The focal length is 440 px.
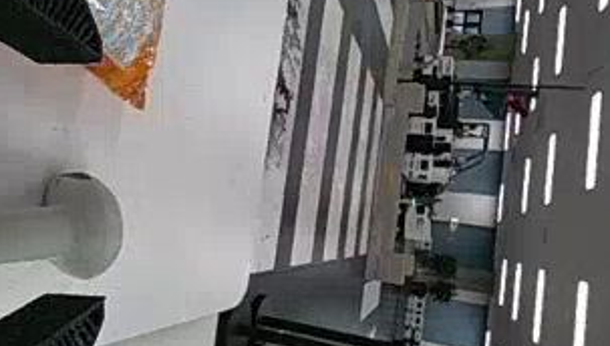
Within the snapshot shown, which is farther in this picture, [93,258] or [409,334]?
[409,334]

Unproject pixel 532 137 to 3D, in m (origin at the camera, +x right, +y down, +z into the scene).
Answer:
(4.943, -0.770, 10.040)

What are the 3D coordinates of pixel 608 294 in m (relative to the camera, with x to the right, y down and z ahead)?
(3.169, 1.282, 4.857)

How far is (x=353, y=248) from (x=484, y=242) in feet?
34.09

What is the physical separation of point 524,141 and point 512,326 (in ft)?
14.04

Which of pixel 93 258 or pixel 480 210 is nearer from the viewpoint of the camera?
pixel 93 258

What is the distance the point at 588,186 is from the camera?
5.84 m

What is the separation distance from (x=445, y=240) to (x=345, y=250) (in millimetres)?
10790

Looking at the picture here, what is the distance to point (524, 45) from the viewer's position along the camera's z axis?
40.068ft

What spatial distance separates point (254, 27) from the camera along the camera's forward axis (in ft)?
1.95

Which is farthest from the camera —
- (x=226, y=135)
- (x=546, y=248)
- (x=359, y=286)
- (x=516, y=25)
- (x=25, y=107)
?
(x=516, y=25)

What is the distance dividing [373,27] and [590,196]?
11.381 feet

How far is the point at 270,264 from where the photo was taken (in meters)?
2.84

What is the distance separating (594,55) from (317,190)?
4912 millimetres

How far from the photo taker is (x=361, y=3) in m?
4.61

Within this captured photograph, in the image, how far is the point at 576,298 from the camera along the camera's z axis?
5.88 metres

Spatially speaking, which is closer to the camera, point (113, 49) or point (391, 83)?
point (113, 49)

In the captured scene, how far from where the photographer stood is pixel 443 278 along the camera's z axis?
14395mm

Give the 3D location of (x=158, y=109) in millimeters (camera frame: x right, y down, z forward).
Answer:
(-142, -61, 411)

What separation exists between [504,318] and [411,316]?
3.94m

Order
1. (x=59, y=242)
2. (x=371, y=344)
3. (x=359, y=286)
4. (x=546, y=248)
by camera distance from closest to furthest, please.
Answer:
(x=59, y=242) < (x=371, y=344) < (x=359, y=286) < (x=546, y=248)

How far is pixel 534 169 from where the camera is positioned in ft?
31.20

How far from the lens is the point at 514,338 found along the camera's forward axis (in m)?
9.55
